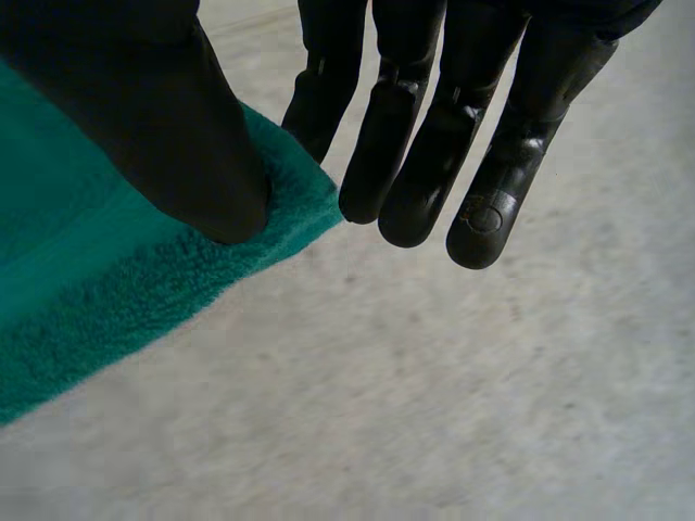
- Find the real distance, not the image one, between the point at x=465, y=394 and the point at x=623, y=321. Give it in centimeters. Number only.
= 33.8
- Find the real distance, not the image one, between the point at x=668, y=101 and the point at x=232, y=41. Give it in centimeters. Number only.
= 84.0
- Find the real distance, not the image one, between the point at x=569, y=474 and the point at x=383, y=416. Give it in centimeters. Number only.
= 32.6
- Of the point at x=569, y=474 and the point at x=668, y=101, which has the smaller depth?
= point at x=569, y=474
- how about the point at x=623, y=321, is it farther than 200 centimeters from the camera
(yes/no)
= No
- How far away does the point at x=465, y=394 sit from the point where this was shot? Give it in centimeters. Number only.
= 61.5
